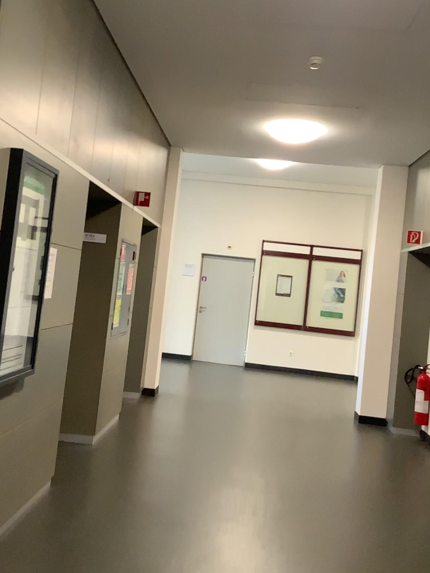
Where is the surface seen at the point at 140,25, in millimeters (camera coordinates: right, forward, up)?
(-484, 3930, 1710)

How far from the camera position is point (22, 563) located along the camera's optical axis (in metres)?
3.02

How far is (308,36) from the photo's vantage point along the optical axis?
12.6 feet

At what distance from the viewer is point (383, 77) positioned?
14.5 ft

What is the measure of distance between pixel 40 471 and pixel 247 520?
1309mm

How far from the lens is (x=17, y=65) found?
108 inches

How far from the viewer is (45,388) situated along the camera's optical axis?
3.70m

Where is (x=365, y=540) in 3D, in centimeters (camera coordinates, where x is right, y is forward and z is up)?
(91, 381, -153)

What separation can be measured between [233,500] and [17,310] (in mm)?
2083

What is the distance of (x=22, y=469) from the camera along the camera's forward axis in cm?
345

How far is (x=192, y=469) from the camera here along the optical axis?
15.8 ft

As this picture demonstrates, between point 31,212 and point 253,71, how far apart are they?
2.26 meters

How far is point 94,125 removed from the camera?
4166 millimetres

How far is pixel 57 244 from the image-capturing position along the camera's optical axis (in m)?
3.61

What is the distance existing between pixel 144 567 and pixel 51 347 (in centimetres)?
134

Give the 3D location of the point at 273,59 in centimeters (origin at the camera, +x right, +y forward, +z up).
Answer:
(41, 428, 160)
